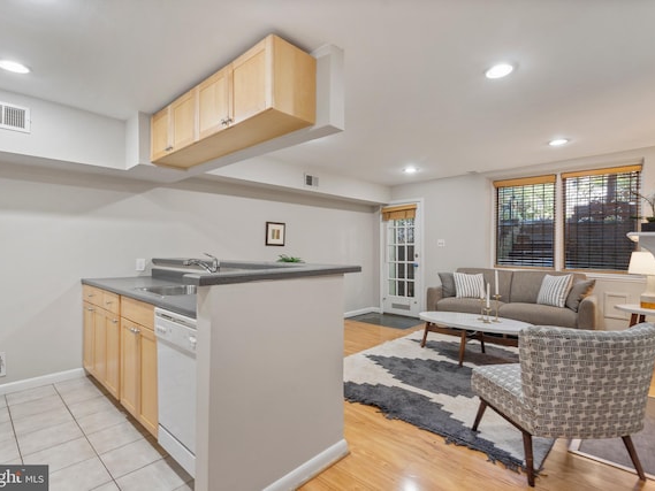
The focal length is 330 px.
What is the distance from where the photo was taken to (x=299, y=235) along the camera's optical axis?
5144 mm

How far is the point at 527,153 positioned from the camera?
4023 millimetres

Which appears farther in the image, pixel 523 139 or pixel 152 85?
pixel 523 139

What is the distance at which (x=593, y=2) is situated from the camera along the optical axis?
156 cm

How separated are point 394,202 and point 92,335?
16.0ft

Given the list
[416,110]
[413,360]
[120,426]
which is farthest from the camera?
[413,360]

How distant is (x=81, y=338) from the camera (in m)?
3.19

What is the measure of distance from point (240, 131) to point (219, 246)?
90.3 inches

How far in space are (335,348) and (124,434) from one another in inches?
59.2

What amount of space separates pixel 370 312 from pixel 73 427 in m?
4.79

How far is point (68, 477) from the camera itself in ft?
5.85

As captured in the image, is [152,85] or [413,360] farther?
[413,360]

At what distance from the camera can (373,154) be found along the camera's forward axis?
164 inches

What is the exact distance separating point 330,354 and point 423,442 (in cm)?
86

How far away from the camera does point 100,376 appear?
2.75 meters

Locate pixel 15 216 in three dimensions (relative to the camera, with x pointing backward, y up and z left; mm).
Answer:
(-2858, 241, 2617)

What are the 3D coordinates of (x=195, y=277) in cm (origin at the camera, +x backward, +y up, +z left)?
(-141, -14, 56)

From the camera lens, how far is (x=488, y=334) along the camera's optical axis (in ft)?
14.6

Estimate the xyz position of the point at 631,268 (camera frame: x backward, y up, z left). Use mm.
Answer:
(-3315, -239, -3141)

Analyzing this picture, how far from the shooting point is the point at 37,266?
296 centimetres

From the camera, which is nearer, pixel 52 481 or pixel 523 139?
pixel 52 481

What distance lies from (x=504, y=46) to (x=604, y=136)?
7.80 ft

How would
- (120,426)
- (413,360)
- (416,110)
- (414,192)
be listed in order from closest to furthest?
(120,426) → (416,110) → (413,360) → (414,192)
